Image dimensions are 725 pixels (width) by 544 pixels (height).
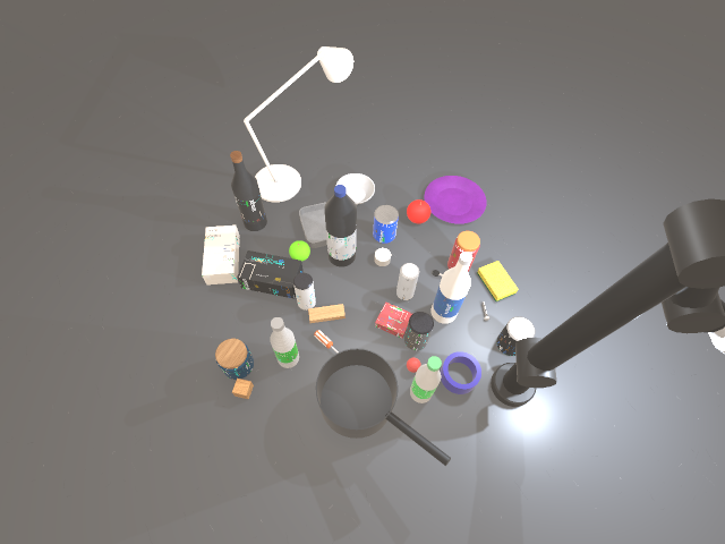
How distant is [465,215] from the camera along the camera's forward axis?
4.983ft

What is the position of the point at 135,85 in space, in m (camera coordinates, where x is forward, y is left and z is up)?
(1.824, 0.907, 0.744)

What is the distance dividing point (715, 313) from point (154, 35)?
7.314ft

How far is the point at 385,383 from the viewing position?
1.227m

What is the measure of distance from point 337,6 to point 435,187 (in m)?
1.175

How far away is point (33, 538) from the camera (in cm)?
103.0

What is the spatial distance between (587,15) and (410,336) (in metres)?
1.915

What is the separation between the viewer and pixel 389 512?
1.073m

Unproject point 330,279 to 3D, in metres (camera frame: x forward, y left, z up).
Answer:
(1.391, 0.098, -0.022)

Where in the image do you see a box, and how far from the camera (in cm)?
(221,255), 135.7 cm

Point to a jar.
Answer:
[463,245]

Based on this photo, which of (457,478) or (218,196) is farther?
(218,196)

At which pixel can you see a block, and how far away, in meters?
(326, 313), 1.311 meters

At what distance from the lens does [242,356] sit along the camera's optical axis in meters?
1.160

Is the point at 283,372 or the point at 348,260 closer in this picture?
the point at 283,372

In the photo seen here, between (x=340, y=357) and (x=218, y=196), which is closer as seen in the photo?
(x=340, y=357)

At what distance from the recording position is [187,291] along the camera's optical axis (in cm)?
135.8

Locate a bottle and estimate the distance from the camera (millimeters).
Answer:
(452, 290), 1163 millimeters

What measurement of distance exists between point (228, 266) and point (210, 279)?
67 millimetres

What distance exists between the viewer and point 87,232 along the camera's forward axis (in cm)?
145.7

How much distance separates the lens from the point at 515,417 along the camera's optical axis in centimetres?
119.3
